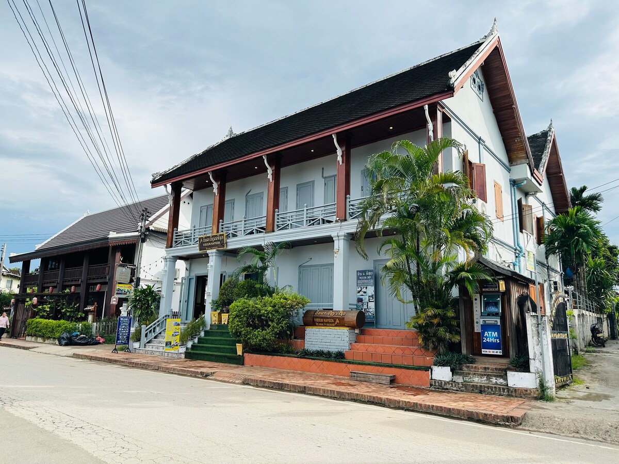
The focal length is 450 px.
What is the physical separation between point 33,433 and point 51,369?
26.5 feet

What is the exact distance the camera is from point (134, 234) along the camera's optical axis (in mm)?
24406

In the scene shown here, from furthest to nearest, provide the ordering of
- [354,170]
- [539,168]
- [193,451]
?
[539,168] → [354,170] → [193,451]

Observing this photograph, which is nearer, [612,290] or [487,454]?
[487,454]

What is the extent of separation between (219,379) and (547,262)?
1750 cm

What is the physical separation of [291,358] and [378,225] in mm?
4739

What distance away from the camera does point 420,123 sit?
47.2 feet

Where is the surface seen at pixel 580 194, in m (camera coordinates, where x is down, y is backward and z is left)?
(-2.09, -24.77, -14.93)

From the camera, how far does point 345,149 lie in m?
14.9

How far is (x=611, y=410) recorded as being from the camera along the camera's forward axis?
8.01m

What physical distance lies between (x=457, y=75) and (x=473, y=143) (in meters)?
3.61

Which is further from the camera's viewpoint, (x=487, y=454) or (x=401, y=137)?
(x=401, y=137)

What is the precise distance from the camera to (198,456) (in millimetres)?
4660

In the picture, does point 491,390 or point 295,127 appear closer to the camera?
point 491,390

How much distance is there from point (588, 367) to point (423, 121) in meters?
9.05

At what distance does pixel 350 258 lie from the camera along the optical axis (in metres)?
15.6

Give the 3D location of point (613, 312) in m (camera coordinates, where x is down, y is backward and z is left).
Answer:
(4.90, -27.25, -18.43)

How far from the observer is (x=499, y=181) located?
17.5 meters

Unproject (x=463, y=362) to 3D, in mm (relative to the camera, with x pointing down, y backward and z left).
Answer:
(2973, -10203, -3501)

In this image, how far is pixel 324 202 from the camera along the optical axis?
17.0 m

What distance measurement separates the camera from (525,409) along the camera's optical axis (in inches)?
311

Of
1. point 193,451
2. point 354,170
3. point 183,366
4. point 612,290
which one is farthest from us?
point 612,290

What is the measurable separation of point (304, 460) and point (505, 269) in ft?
24.7
